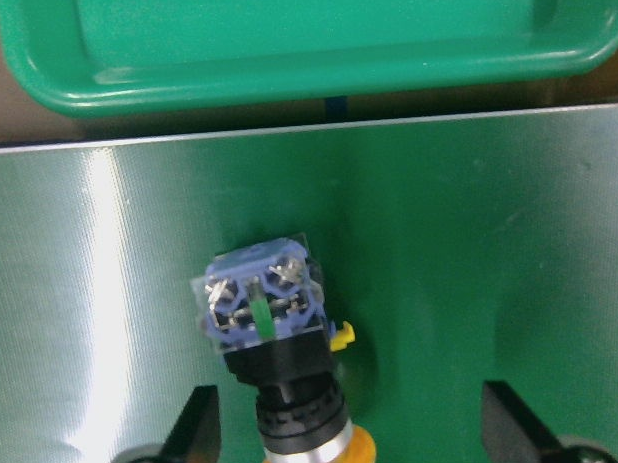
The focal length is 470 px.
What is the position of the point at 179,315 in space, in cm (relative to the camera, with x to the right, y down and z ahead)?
(-4.4, 2.9, 15.9)

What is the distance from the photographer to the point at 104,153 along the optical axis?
146mm

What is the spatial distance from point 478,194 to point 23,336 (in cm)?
16.1

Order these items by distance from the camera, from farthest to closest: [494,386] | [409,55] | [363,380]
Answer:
[409,55] → [363,380] → [494,386]

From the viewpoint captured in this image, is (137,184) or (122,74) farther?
(122,74)

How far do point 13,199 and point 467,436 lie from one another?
176 millimetres

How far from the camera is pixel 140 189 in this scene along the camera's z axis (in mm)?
149

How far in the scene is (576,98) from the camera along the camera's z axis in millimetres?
212

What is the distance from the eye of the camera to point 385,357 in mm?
163

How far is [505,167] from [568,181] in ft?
0.071

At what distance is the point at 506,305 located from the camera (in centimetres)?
15.9

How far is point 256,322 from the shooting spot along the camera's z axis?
0.436ft

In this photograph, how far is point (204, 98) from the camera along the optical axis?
0.186 meters

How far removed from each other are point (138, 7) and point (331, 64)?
8.7 cm

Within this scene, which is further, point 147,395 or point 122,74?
point 122,74

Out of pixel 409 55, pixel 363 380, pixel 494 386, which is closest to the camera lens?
pixel 494 386

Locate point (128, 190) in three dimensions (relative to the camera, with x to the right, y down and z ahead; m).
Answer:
(-0.058, -0.013, 0.149)

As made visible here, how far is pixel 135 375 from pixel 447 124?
13.5 cm

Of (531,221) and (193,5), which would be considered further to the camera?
(193,5)

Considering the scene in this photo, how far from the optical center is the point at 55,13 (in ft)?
0.627

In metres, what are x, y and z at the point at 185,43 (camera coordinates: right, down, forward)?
(-0.054, -0.082, 0.203)

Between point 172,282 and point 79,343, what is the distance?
0.131ft

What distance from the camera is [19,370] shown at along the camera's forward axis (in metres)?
0.164
